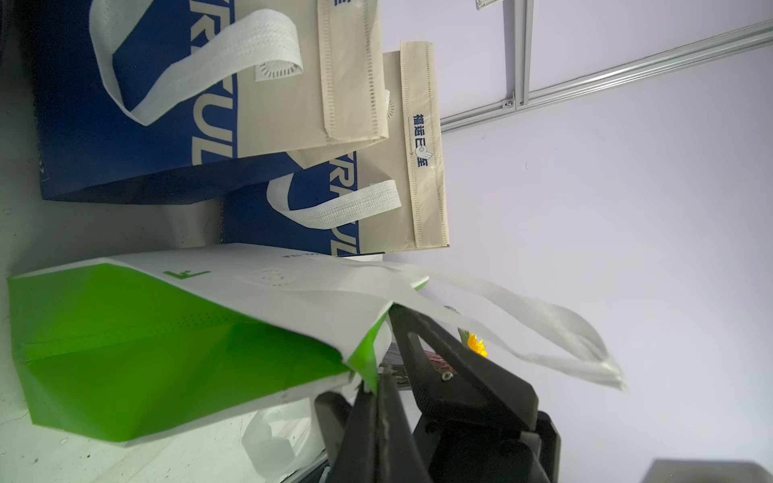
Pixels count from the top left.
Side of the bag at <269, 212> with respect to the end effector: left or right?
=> Left.
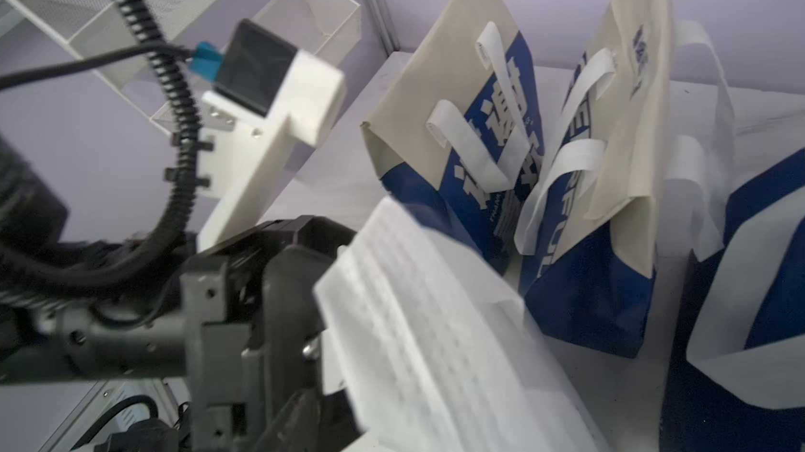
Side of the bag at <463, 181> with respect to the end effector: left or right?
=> Right.
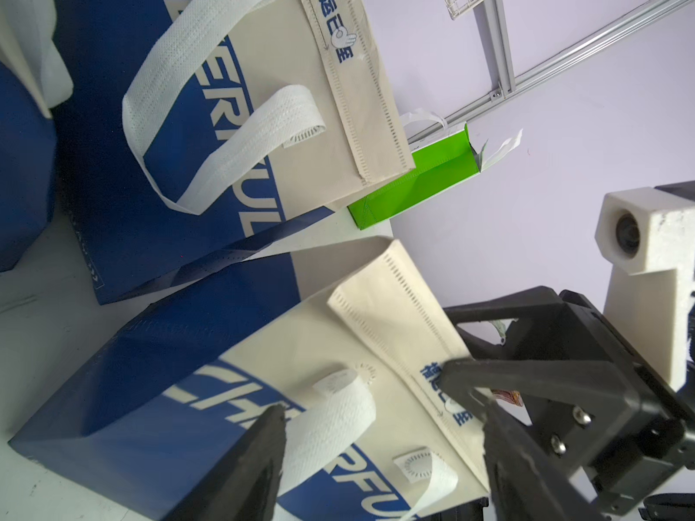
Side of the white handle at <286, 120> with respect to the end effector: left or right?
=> Left.
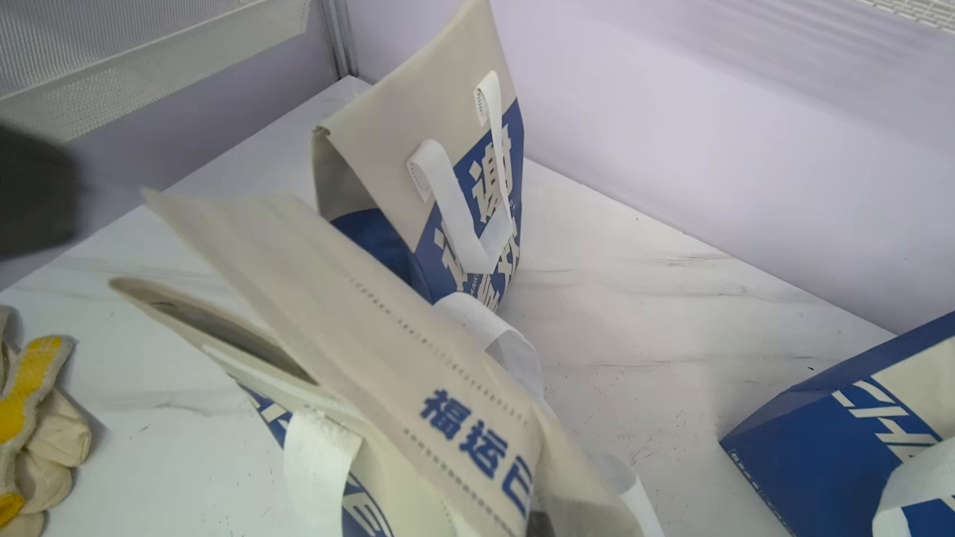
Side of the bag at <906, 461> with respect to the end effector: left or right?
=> Right.
